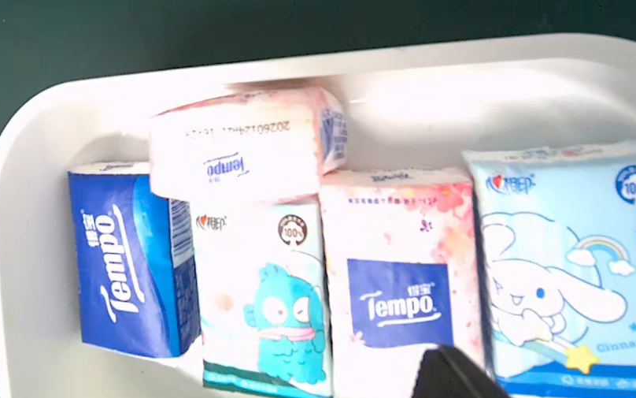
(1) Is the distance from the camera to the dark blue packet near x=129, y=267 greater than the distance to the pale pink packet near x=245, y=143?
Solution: yes
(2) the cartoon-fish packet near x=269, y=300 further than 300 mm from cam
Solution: no
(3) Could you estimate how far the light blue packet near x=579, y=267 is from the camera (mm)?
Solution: 202 mm
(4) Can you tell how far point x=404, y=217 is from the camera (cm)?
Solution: 20.4 cm
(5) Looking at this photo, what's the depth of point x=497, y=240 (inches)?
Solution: 8.0 in
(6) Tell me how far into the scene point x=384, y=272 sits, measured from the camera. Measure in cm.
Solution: 20.9 cm
